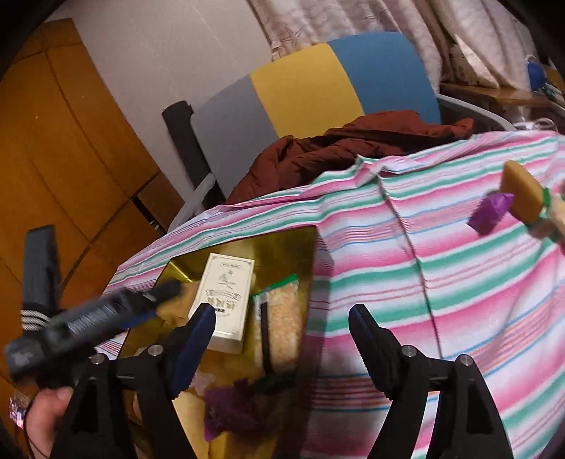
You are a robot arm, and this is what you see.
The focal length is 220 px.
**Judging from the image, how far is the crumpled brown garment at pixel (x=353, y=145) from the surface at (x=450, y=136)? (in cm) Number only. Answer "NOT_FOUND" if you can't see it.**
24.1

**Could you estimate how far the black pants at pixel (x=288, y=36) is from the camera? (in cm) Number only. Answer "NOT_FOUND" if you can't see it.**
NOT_FOUND

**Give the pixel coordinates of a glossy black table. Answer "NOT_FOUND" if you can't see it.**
NOT_FOUND

